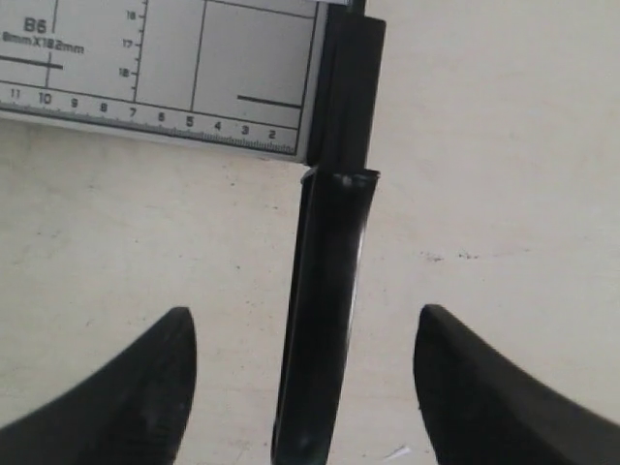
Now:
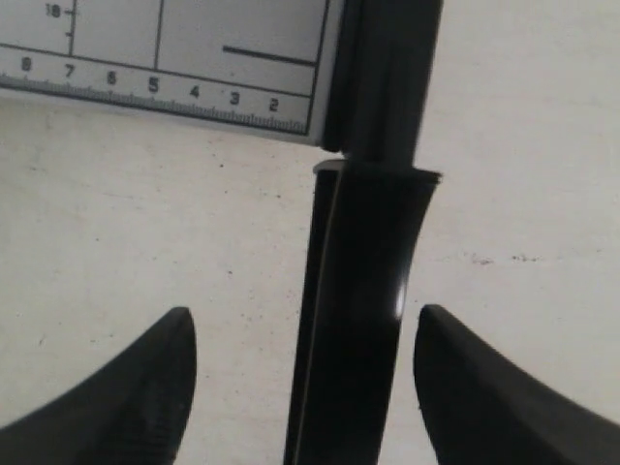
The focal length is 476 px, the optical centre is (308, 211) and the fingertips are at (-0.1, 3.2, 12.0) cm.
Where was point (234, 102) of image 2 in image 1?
[245, 132]
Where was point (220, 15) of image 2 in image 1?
[236, 74]
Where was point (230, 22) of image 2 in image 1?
[243, 80]
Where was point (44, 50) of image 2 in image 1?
[116, 98]
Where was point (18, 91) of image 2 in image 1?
[96, 126]
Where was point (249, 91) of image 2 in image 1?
[255, 125]
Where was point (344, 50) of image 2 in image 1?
[320, 97]
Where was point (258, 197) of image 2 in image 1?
[260, 208]
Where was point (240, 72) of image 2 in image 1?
[250, 112]
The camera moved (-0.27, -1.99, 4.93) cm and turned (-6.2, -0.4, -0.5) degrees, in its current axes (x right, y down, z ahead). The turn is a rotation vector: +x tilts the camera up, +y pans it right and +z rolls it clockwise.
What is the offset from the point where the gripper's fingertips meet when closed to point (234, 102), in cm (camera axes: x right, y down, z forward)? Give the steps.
In image 1: (245, 132)
Lens distortion: small
With the camera's turn undone = (245, 132) rotated by (6.2, 0.4, 0.5) degrees = (248, 77)
Parallax in y = 77 - 102 = -25 px
Pixels from centre = 77 - 211 = -134 px
Depth = (focal length * move down - pixels from centre * move ahead) / parallax = (476 * (-1.99) - (-134) * 4.93) / (-25) = (-947.24 - (-660.62)) / (-25) = -286.62 / (-25) = 11.5 cm
Right of the camera = (x - centre x) * depth / focal length = (234 - 308) * 11.5 / 476 = -1.8 cm
Down from the camera = (y - centre y) * depth / focal length = (102 - 211) * 11.5 / 476 = -2.6 cm
From the fingertips = (right, down, depth) - fingertips = (-1.8, -2.6, 11.5) - (-0.1, 3.2, 12.0) = (-1.7, -5.8, -0.5) cm
If I closed now, would that point be between the fingertips? no
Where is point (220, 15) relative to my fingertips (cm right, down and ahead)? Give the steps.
In image 1: (236, 74)
Lens distortion: small
With the camera's turn undone = (236, 74) rotated by (6.2, 0.4, 0.5) degrees = (238, 16)
Parallax in x = 238 - 220 = 18 px
Pixels from centre = 238 - 308 = -70 px
Depth = (focal length * move right - pixels from centre * move ahead) / parallax = (476 * (-0.27) - (-70) * 4.93) / 18 = (-128.52 - (-345.1)) / 18 = 216.58 / 18 = 12.0 cm
Right of the camera = (x - centre x) * depth / focal length = (220 - 308) * 12.0 / 476 = -2.2 cm
Down from the camera = (y - centre y) * depth / focal length = (15 - 211) * 12.0 / 476 = -4.9 cm
From the fingertips = (right, down, depth) - fingertips = (-2.2, -4.9, 12.0) - (-0.1, 3.2, 12.0) = (-2.1, -8.1, 0.0) cm
If I closed now, would that point be between the fingertips? no
